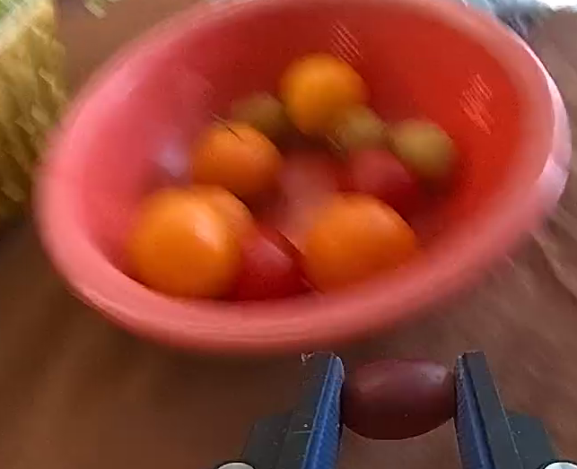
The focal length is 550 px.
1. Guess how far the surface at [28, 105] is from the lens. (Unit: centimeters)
26.2
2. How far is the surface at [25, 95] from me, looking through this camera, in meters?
0.257
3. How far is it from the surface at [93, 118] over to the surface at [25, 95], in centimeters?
6.9
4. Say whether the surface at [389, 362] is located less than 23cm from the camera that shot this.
yes
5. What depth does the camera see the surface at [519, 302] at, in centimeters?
19.1
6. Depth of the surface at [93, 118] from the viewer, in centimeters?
22.0
